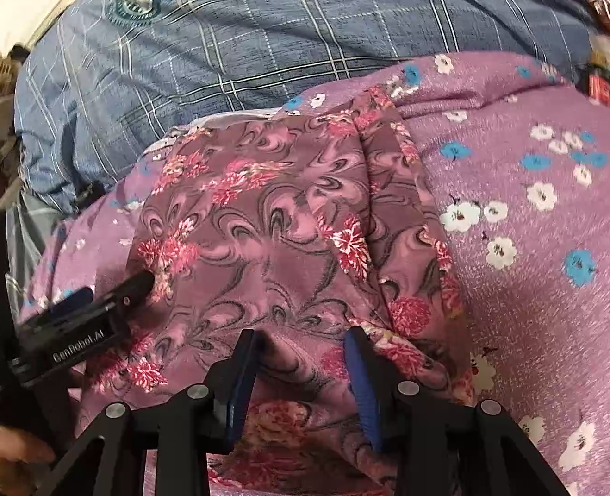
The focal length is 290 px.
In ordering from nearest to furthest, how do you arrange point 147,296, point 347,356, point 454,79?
point 347,356 → point 147,296 → point 454,79

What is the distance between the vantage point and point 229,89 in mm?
334

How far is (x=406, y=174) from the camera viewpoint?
15.5 centimetres

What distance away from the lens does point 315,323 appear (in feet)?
0.359

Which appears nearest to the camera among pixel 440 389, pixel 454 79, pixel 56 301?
pixel 440 389

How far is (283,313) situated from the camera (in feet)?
0.377

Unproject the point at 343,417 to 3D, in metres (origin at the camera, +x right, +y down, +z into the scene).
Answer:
(0.013, 0.056, 0.082)

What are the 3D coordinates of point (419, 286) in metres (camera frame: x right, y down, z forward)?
(0.050, 0.016, 0.115)

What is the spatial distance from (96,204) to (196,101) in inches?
10.09

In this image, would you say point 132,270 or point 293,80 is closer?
point 132,270

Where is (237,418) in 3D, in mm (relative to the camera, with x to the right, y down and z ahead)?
(-19, 48, 69)

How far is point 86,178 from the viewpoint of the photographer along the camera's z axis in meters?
0.431

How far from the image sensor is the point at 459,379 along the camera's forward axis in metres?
0.087

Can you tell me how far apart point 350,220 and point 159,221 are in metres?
0.145

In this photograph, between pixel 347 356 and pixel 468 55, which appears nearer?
pixel 347 356

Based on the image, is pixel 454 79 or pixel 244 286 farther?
pixel 454 79

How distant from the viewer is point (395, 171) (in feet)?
0.520

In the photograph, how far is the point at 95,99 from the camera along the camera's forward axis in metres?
0.344

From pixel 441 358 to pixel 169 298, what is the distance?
0.461 ft

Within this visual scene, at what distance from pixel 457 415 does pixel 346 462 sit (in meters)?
0.040

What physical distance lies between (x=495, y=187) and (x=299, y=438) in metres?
0.178

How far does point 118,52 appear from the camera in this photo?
0.983ft

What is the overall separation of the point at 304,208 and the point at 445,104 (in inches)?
7.64
